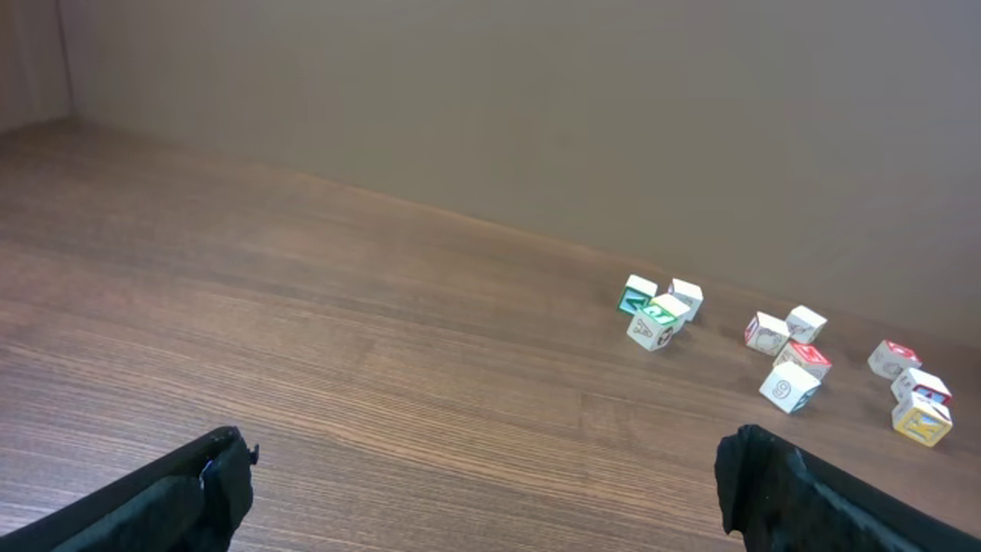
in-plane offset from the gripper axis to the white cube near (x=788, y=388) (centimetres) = right: 25.4 and down: 19.8
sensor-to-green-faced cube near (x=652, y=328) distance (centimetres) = 45.3
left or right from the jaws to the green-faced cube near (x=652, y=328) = right
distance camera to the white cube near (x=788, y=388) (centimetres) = 42.1
